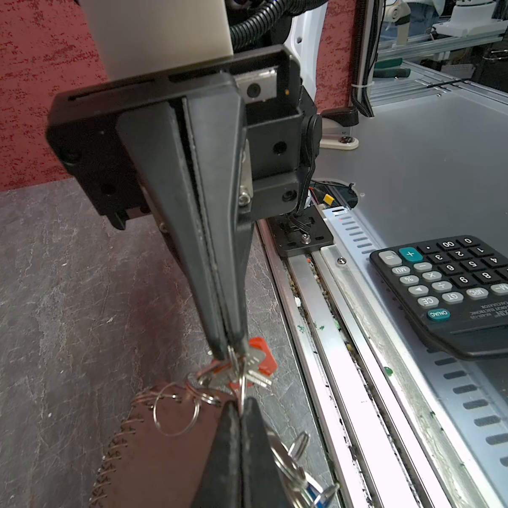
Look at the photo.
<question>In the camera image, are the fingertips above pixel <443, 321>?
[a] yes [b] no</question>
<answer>[b]</answer>
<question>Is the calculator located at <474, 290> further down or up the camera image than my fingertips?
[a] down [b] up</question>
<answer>[b]</answer>
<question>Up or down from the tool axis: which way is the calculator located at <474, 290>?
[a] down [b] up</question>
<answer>[a]</answer>
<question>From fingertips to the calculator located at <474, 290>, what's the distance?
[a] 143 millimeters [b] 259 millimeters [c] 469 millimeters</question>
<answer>[b]</answer>
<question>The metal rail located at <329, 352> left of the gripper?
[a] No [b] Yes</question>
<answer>[a]</answer>
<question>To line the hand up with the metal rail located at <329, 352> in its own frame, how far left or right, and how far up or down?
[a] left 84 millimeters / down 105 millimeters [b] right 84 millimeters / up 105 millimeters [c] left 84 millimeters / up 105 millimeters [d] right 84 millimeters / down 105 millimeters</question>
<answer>[d]</answer>
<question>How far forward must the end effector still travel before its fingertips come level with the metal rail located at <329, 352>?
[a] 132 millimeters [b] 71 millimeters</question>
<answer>[a]</answer>
